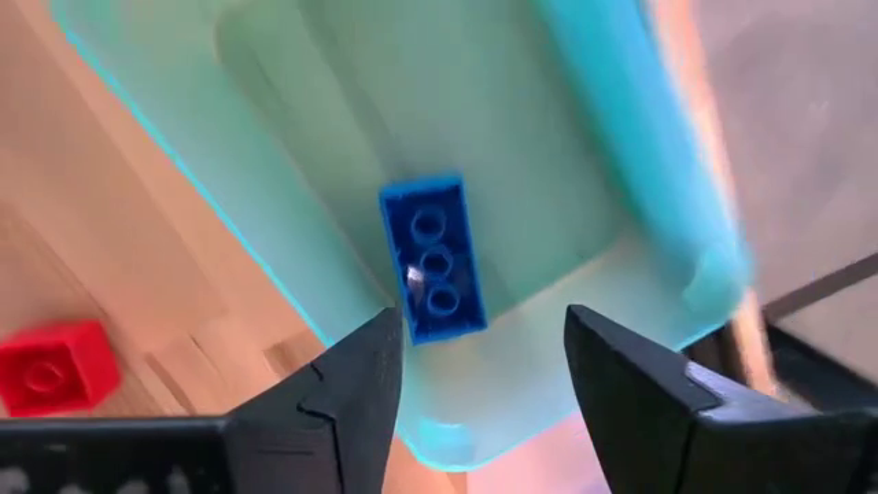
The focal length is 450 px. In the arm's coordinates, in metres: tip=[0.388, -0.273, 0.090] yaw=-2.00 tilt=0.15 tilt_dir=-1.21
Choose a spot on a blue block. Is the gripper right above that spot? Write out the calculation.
Blue block: pixel (434, 261)
Going straight down, the gripper lands at: (455, 249)
Error right in the picture ~ -0.009 m
Error up in the picture ~ -0.005 m
Picture right, in the arm's axes = (cos(yaw), sin(yaw)) = (cos(-2.00), sin(-2.00)) = (-0.416, -0.909)
Picture up, in the arm's axes = (-sin(yaw), cos(yaw)) = (0.909, -0.416)
Move = error right * picture right + error up * picture up = -0.009 * (-0.416, -0.909) + (-0.005) * (0.909, -0.416) = (-0.001, 0.010) m
Goal = tip + move = (0.388, -0.273) + (-0.001, 0.010) = (0.387, -0.263) m
Distance to move = sqrt((-0.001)**2 + 0.010**2) = 0.010 m
Lined up (within 0.02 m)? 0.010 < 0.02, so yes
